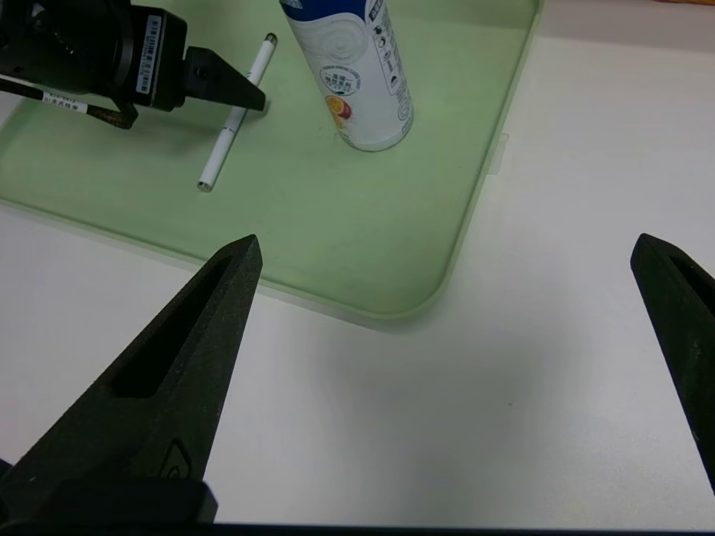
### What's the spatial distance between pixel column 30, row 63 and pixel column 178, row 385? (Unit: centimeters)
24.2 cm

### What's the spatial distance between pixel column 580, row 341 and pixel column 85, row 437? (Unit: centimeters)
22.4 cm

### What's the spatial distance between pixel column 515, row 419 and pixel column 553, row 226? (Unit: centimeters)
10.8 cm

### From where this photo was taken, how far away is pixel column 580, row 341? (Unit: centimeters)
23.5 cm

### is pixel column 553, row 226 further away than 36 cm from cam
nope

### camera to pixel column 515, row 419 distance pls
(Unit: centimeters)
23.0 cm

